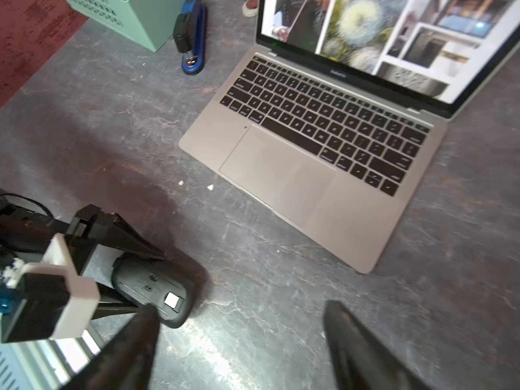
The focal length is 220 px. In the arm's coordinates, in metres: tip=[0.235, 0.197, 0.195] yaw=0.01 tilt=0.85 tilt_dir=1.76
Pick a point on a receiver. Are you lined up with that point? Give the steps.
Receiver: pixel (173, 299)
Where the gripper would land, going straight down: (270, 293)
Error right in the picture ≈ -0.106 m
Error up in the picture ≈ -0.006 m
Picture right, in the arm's axes = (cos(yaw), sin(yaw)) = (cos(0.01), sin(0.01)) = (1.000, 0.010)
Picture up, in the arm's axes = (-sin(yaw), cos(yaw)) = (-0.010, 1.000)
Move = error right × picture right + error up × picture up = -0.106 × (1.000, 0.010) + (-0.006) × (-0.010, 1.000) = (-0.106, -0.007) m
Goal = tip + move = (0.235, 0.197) + (-0.106, -0.007) = (0.129, 0.190) m
Distance to move = √((-0.106)² + (-0.007)²) = 0.106 m
Lined up (within 0.02 m)? 0.106 ≥ 0.02, so no
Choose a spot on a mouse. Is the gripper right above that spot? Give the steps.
Mouse: pixel (150, 287)
Where the gripper would land, going straight down: (270, 293)
Error right in the picture ≈ -0.134 m
Error up in the picture ≈ 0.005 m
Picture right, in the arm's axes = (cos(yaw), sin(yaw)) = (cos(0.01), sin(0.01)) = (1.000, 0.010)
Picture up, in the arm's axes = (-sin(yaw), cos(yaw)) = (-0.010, 1.000)
Move = error right × picture right + error up × picture up = -0.134 × (1.000, 0.010) + 0.005 × (-0.010, 1.000) = (-0.134, 0.004) m
Goal = tip + move = (0.235, 0.197) + (-0.134, 0.004) = (0.101, 0.201) m
Distance to move = √((-0.134)² + 0.004²) = 0.134 m
Lined up (within 0.02 m)? 0.134 ≥ 0.02, so no
